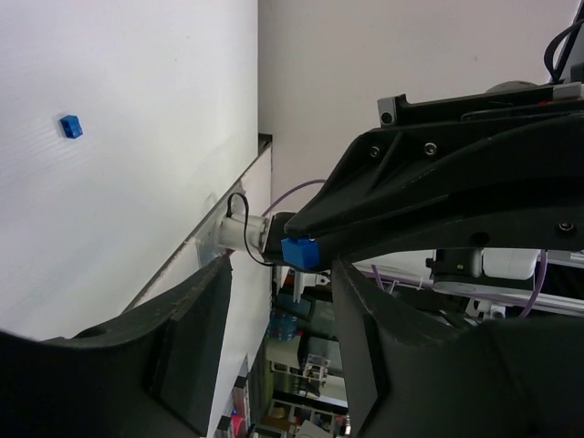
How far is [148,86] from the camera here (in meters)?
0.376

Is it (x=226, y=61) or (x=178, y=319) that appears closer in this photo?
(x=178, y=319)

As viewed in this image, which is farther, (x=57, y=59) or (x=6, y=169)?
(x=57, y=59)

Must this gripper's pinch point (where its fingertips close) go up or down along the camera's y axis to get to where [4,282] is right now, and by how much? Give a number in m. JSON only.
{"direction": "down", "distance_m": 0.026}

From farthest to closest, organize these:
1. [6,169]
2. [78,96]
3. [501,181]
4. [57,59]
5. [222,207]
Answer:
[222,207]
[78,96]
[57,59]
[6,169]
[501,181]

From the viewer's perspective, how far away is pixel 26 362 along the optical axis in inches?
1.65

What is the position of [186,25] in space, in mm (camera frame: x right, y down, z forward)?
(-132, -235, 429)

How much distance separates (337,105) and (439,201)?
677 mm

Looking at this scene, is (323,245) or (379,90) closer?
(323,245)

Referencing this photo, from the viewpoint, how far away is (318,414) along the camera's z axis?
4262 mm

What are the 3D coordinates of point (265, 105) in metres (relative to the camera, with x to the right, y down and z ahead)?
(-0.068, -0.262, 0.821)

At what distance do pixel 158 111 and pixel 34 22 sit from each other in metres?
0.162

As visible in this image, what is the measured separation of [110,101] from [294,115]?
539 mm

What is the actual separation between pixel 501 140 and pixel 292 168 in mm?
762

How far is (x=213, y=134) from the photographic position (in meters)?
0.559

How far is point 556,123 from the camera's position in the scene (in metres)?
0.133

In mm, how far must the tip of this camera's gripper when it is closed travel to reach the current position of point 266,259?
459

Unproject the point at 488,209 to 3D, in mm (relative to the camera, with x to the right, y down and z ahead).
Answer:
(83, -4, 153)

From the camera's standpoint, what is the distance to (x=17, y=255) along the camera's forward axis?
0.845ft

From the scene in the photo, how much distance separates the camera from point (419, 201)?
0.148 m

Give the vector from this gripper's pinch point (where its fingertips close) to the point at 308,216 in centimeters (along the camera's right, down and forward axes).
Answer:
(1.2, -2.0, 0.3)

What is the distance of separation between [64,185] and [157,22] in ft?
0.668

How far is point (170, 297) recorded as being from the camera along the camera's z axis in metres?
0.099

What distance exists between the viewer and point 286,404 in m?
4.301

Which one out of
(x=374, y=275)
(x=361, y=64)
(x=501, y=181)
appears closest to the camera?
(x=501, y=181)

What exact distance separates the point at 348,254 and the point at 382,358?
0.297 ft

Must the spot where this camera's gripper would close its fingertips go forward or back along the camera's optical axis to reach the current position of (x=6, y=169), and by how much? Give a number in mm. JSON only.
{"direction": "forward", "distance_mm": 90}
